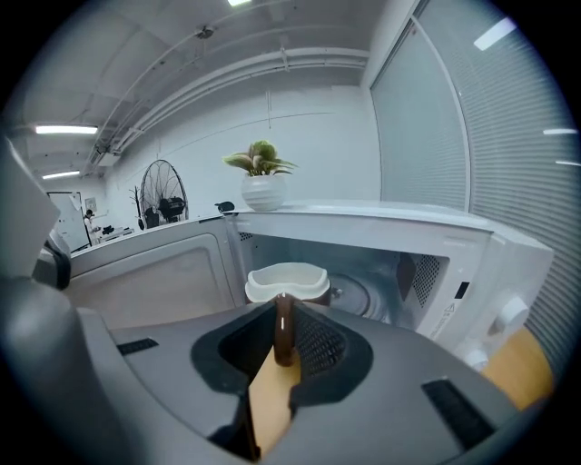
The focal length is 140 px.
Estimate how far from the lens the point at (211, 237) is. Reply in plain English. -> The distance between the camera and the point at (211, 237) comes out to 0.189 metres.
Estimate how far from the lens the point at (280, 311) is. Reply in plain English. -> Looking through the camera, the point at (280, 311) is about 0.104 metres away.
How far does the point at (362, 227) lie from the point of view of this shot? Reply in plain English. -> The point at (362, 227) is at a depth of 0.123 metres.
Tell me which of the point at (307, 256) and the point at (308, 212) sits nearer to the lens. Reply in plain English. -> Of the point at (307, 256) and the point at (308, 212), nearest the camera position is the point at (308, 212).
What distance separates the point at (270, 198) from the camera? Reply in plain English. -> As far as I can tell, the point at (270, 198) is 0.163 metres from the camera.
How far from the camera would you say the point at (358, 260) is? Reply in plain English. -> The z-distance from the camera to the point at (358, 260) is 0.396 metres.
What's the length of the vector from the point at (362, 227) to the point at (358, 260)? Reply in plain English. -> The distance of the point at (362, 227) from the point at (358, 260) is about 0.322 metres.
